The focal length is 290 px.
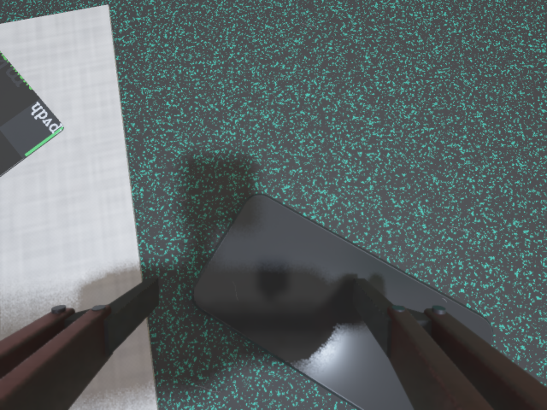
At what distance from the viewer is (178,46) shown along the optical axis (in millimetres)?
206

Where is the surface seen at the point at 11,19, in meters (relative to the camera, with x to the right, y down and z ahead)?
(-0.190, -0.135, 0.211)

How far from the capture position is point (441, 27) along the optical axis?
0.688ft

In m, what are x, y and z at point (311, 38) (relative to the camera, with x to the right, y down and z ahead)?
(0.027, -0.119, 0.207)

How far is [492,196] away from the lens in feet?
0.594

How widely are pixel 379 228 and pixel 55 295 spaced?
193 millimetres

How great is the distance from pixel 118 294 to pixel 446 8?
0.294 meters

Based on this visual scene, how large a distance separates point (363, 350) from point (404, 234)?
7.1 centimetres

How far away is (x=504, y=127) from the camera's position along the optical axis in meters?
0.192

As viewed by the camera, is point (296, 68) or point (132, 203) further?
point (296, 68)

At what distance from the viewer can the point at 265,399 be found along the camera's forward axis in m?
0.155

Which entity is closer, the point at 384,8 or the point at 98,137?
the point at 98,137

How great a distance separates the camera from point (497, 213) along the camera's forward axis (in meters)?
0.179

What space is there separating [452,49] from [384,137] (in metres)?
0.086

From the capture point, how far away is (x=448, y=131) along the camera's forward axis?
0.191m

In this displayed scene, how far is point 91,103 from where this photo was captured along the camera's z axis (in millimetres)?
193

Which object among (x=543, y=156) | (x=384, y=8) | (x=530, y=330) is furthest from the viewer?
(x=384, y=8)
